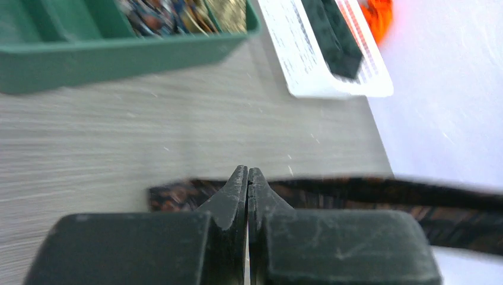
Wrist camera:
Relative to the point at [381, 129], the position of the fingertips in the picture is lower.
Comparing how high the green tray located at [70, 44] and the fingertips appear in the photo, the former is higher.
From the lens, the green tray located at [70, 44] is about 192 millimetres away.
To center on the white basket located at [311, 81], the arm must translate right.
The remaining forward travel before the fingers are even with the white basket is 275 millimetres.
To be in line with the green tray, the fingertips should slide 134 millimetres to the left.
